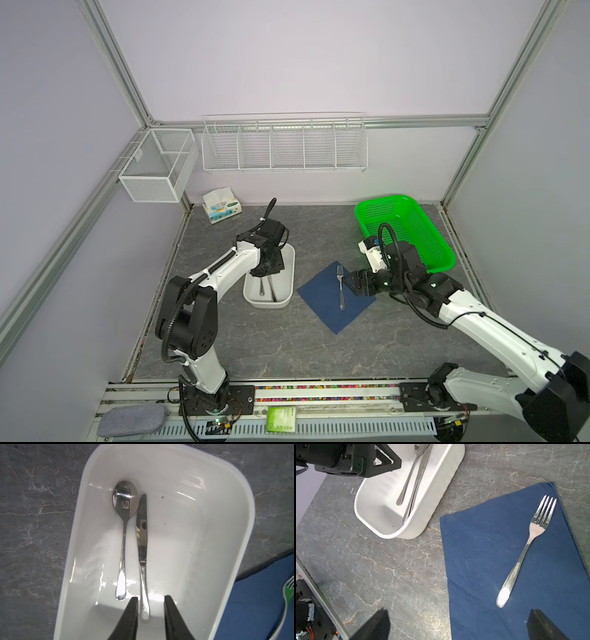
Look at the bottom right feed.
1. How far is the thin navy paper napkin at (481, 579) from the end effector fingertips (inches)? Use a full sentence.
The Euclidean distance from the gripper fingertips to the thin navy paper napkin at (481, 579) is 7.6 in.
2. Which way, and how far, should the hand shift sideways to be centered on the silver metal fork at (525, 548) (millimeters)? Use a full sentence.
To be in line with the silver metal fork at (525, 548), the fingertips should slide 104 mm right.
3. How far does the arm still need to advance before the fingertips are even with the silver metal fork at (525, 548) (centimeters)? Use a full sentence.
Along the tool axis, the silver metal fork at (525, 548) sits beyond the tool tip by 15.5 cm.
